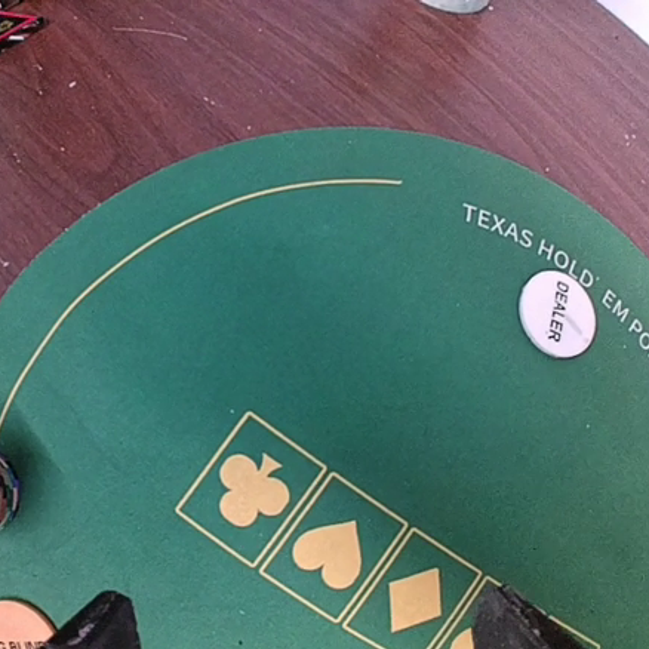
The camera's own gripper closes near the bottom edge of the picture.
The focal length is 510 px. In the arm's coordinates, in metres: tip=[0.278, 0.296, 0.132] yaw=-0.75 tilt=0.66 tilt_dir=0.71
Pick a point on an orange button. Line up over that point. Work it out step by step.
Orange button: pixel (11, 637)
Going straight down, the gripper lands at: (284, 547)
Gap right in the picture ≈ -0.129 m
Gap up in the picture ≈ -0.049 m
Picture right, in the arm's axes = (cos(yaw), sin(yaw)) = (cos(-0.75), sin(-0.75)) = (0.732, -0.682)
Picture up, in the arm's axes = (-sin(yaw), cos(yaw)) = (0.682, 0.732)
Move = gap right × picture right + gap up × picture up = -0.129 × (0.732, -0.682) + (-0.049) × (0.682, 0.732) = (-0.128, 0.052) m
Goal = tip + move = (0.278, 0.296) + (-0.128, 0.052) = (0.150, 0.348) m
Distance to move = √((-0.128)² + 0.052²) = 0.138 m
Lined up to begin with (within 0.02 m)? 0.138 ≥ 0.02, so no
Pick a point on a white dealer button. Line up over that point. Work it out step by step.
White dealer button: pixel (557, 314)
Going straight down, the gripper lands at: (284, 547)
Gap right in the picture ≈ 0.143 m
Gap up in the picture ≈ 0.106 m
Picture right, in the arm's axes = (cos(yaw), sin(yaw)) = (cos(-0.75), sin(-0.75)) = (0.732, -0.682)
Picture up, in the arm's axes = (-sin(yaw), cos(yaw)) = (0.682, 0.732)
Move = gap right × picture right + gap up × picture up = 0.143 × (0.732, -0.682) + 0.106 × (0.682, 0.732) = (0.177, -0.020) m
Goal = tip + move = (0.278, 0.296) + (0.177, -0.020) = (0.455, 0.276) m
Distance to move = √(0.177² + (-0.020)²) = 0.178 m
Lined up to begin with (within 0.02 m)? 0.178 ≥ 0.02, so no
